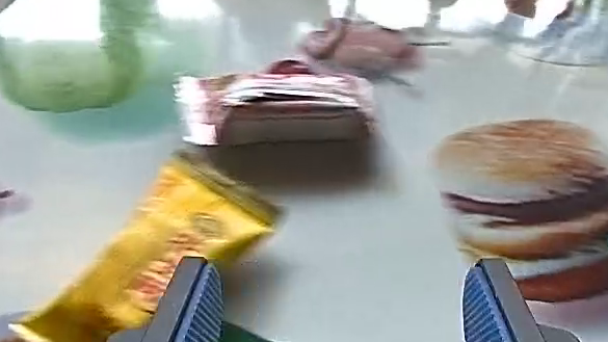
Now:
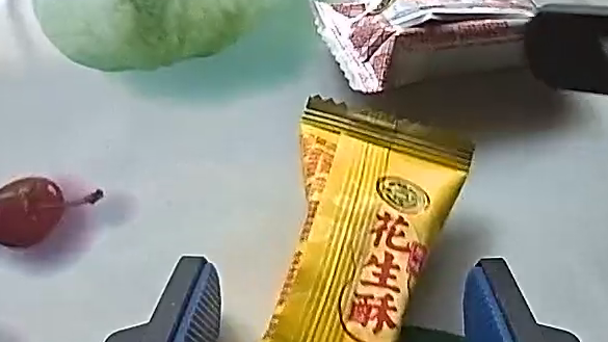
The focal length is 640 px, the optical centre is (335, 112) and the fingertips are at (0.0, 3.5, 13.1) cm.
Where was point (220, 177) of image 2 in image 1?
[93, 192]
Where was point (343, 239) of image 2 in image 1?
[150, 239]
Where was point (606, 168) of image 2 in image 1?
[405, 230]
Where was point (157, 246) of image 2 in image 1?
[44, 233]
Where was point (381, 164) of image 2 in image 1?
[206, 204]
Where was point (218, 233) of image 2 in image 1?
[84, 229]
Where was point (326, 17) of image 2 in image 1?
[187, 87]
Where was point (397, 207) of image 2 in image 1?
[200, 233]
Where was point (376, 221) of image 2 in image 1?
[178, 236]
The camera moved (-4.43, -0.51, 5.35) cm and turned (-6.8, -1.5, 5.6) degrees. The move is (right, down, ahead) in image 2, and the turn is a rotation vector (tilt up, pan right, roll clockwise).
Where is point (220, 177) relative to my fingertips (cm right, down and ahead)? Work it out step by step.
In image 1: (93, 192)
Lens distortion: too large to triangulate
Depth by eye ≈ 14.3 cm
Right of the camera = (x - centre x) × depth / focal length = (220 - 335) × 14.3 / 640 = -2.6 cm
Down from the camera = (y - centre y) × depth / focal length = (177 - 112) × 14.3 / 640 = 1.5 cm
From the fingertips = (right, down, depth) - fingertips = (-2.6, 1.5, 14.3) - (0.0, 3.5, 13.1) = (-2.6, -2.0, 1.2) cm
Between the fingers? no
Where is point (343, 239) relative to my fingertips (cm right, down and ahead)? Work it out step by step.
In image 1: (150, 239)
Lens distortion: small
Without the rotation = (150, 239) rotated by (6.8, 1.5, -5.6) degrees = (180, 177)
Disparity in x = 180 - 343 = -163 px
Pixels from centre = 180 - 335 = -155 px
Depth = (focal length × move right - pixels from centre × move ahead) / disparity = (640 × (-4.43) - (-155) × 5.35) / (-163) = (-2835.2 - (-829.25)) / (-163) = -2005.95 / (-163) = 12.3 cm
Right of the camera = (x - centre x) × depth / focal length = (343 - 335) × 12.3 / 640 = 0.2 cm
Down from the camera = (y - centre y) × depth / focal length = (239 - 112) × 12.3 / 640 = 2.4 cm
From the fingertips = (right, down, depth) - fingertips = (0.2, 2.4, 12.3) - (0.0, 3.5, 13.1) = (0.2, -1.1, -0.8) cm
Between the fingers? maybe
